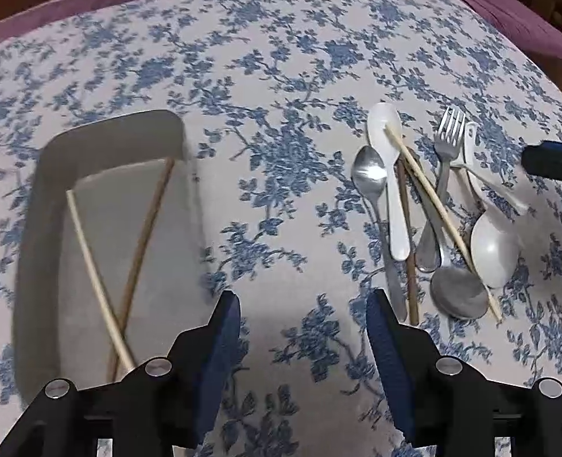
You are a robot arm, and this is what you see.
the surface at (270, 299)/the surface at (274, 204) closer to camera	The surface at (270, 299).
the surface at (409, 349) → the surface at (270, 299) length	15.0 centimetres.
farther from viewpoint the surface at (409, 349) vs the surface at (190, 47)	The surface at (190, 47).
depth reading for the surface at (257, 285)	23.5 centimetres.
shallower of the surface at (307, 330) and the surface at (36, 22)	The surface at (307, 330).
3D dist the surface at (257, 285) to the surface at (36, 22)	109.4 centimetres.
